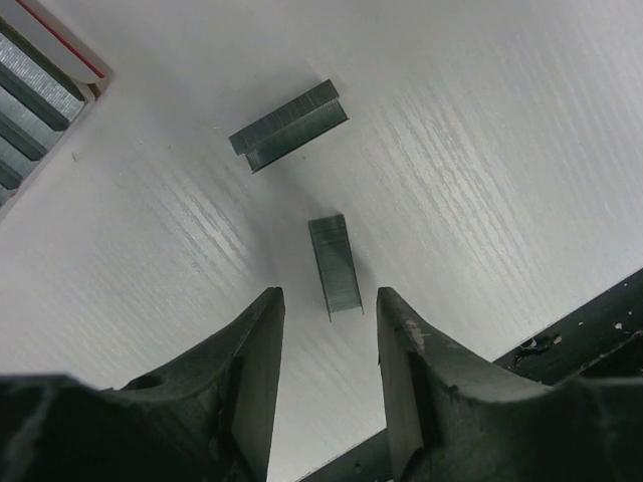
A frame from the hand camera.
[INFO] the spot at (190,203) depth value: 15.1 cm
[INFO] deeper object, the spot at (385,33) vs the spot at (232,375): The spot at (385,33)
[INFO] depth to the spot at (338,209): 15.2 cm
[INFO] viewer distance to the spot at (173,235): 15.4 cm
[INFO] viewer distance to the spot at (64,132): 14.1 cm
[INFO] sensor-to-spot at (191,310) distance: 16.1 cm
